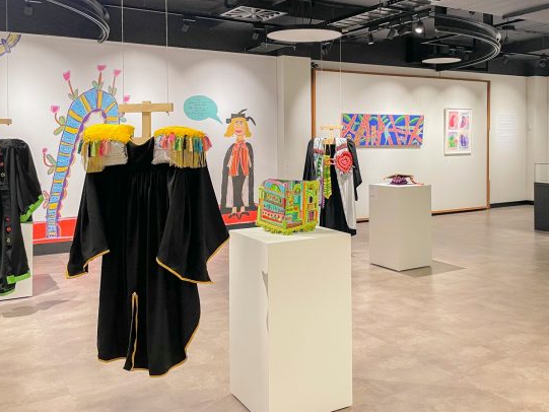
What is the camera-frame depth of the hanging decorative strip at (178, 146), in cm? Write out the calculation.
Opposite edges: (155, 146), (211, 146)
Real span across the line of sight ≈ 27.5 cm
Span in pixels = 211 − 155 = 56 px
Focal length ≈ 580 px
Depth = focal length × real span ÷ span in pixels = 580 × 27.5 ÷ 56 = 284.8 cm
